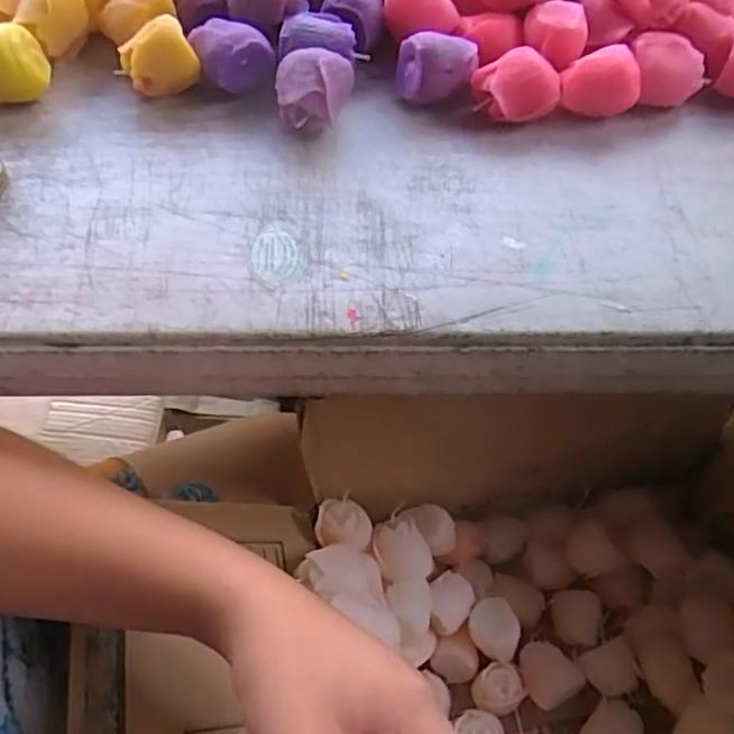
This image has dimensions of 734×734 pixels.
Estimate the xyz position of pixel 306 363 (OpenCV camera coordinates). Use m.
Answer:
(-0.027, -0.002, 0.305)

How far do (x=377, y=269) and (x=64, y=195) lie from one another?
6.24 inches

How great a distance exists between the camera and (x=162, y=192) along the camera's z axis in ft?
1.095

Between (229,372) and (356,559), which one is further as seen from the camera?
(356,559)

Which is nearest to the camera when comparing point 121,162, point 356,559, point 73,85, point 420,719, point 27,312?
point 420,719

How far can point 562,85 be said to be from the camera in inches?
14.48

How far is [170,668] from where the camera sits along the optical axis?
1.208 ft

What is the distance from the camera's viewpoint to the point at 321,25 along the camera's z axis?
1.216 feet

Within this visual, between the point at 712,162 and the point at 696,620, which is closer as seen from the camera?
the point at 712,162

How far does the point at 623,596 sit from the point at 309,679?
33.4cm

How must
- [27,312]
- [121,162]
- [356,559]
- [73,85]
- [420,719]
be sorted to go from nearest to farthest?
[420,719], [27,312], [121,162], [73,85], [356,559]

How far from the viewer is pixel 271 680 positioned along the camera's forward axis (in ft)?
0.813

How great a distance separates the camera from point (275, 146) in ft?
1.171

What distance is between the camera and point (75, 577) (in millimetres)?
283

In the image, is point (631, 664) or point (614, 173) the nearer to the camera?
point (614, 173)

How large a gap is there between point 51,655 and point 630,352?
33.9 cm

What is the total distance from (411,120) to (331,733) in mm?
307

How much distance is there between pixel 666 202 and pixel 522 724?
0.371 m

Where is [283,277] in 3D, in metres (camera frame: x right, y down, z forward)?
(-0.039, -0.041, 0.310)

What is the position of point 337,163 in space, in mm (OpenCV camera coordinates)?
(-16, -107, 354)

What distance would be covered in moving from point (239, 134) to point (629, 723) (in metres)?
0.462

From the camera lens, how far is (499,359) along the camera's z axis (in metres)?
0.308

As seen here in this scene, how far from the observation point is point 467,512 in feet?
1.777
